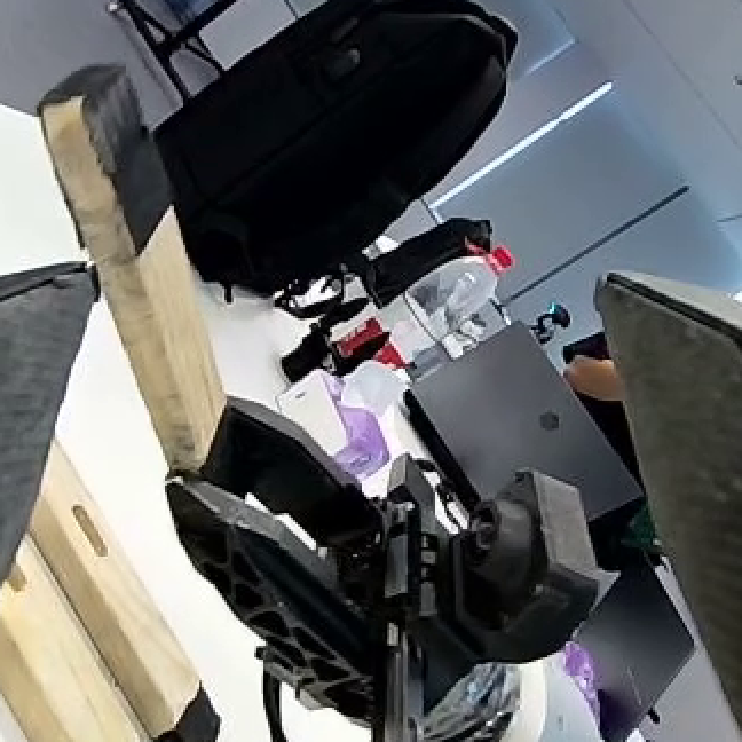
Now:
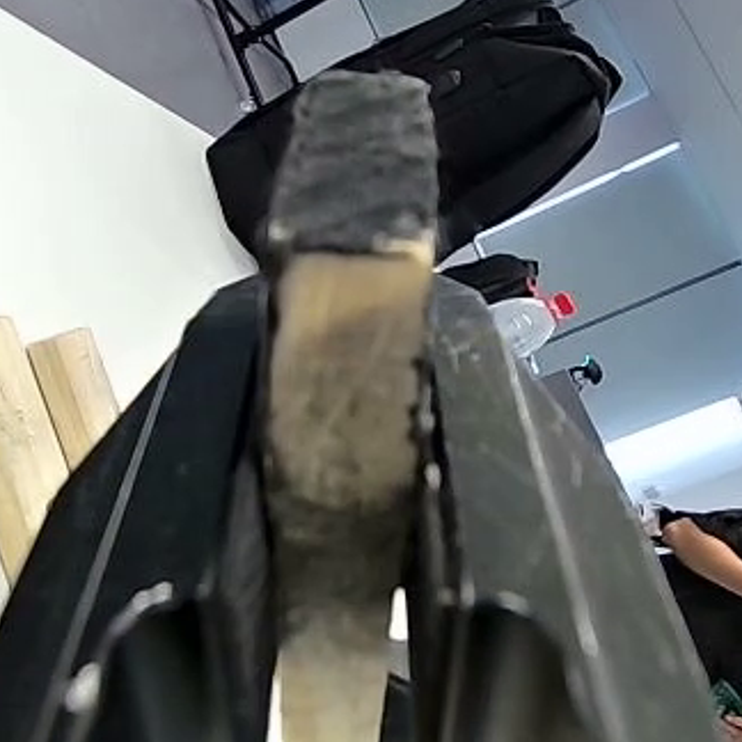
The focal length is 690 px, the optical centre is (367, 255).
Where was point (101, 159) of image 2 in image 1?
[5, 193]
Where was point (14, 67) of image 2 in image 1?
out of view
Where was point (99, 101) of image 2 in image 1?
out of view
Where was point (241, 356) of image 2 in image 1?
on the gripper
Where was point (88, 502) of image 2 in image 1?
on the gripper
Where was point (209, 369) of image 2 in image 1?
on the gripper
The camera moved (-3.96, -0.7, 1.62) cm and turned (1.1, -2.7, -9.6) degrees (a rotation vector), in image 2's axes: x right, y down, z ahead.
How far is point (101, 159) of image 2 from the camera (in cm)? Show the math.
Same point in image 1: (5, 193)
Lens distortion: small
Corrected for the turn = (5, 193) rotated by (-1.1, 2.7, 9.6) degrees = (60, 152)
Parallax in x = 60 - 101 = -41 px
Pixels from centre = 60 - 367 = -307 px
Depth = (focal length * move right - pixels from centre * move ahead) / parallax = (690 * (-3.96) - (-307) * 1.62) / (-41) = (-2732.4 - (-497.34)) / (-41) = -2235.06 / (-41) = 54.5 cm
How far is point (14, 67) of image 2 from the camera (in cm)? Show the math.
Same point in image 1: out of view, so can't triangulate
Depth by eye ~ 48.4 cm
